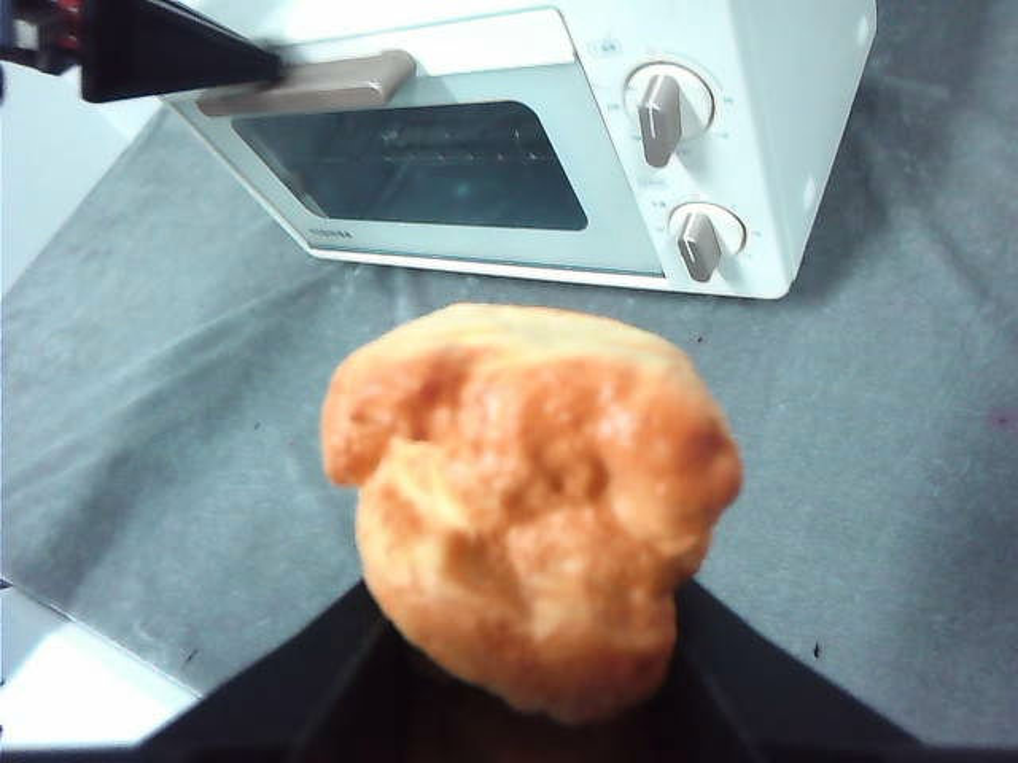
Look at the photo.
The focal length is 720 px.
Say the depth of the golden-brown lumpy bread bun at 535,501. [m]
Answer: 0.076 m
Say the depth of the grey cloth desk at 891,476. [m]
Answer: 0.327 m
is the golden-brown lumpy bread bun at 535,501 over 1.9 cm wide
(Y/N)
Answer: Y
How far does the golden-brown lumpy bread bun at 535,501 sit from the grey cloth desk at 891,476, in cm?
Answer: 30.3 cm
